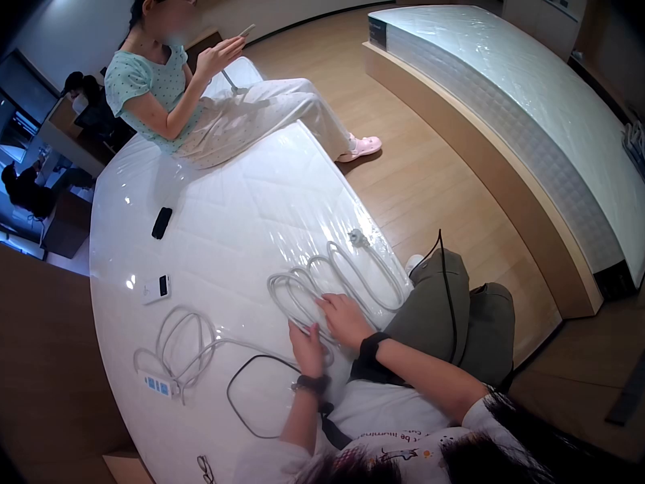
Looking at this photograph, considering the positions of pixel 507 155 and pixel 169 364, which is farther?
pixel 507 155

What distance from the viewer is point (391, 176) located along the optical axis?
3.709 ft

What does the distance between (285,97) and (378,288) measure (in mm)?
654

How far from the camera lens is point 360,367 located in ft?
1.321

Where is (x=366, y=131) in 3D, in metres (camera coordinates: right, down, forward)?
(0.272, -0.691, 1.421)

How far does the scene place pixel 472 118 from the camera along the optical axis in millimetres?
863

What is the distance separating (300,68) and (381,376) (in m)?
2.153

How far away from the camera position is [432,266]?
49.3 cm

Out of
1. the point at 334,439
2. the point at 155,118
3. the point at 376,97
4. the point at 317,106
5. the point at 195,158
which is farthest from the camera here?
the point at 376,97

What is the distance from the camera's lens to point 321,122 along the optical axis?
82.8 centimetres

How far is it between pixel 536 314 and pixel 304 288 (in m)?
1.017

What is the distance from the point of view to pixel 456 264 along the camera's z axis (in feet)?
1.558

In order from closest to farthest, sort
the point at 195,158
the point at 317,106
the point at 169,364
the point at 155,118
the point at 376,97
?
the point at 155,118, the point at 169,364, the point at 195,158, the point at 317,106, the point at 376,97

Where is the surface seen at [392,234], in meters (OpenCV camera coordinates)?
(0.297, -0.035, 1.027)

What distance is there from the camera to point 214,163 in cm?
73.5

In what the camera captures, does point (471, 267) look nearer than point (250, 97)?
No

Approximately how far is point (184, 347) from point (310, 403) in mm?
399

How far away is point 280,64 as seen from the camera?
1803 mm

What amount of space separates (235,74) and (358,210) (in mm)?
950

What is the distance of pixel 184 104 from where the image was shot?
523 mm

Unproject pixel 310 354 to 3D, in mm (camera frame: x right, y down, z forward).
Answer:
(-24, 219, 450)

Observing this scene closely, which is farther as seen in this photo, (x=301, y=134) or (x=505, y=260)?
(x=505, y=260)

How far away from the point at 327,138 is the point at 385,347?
0.805 m
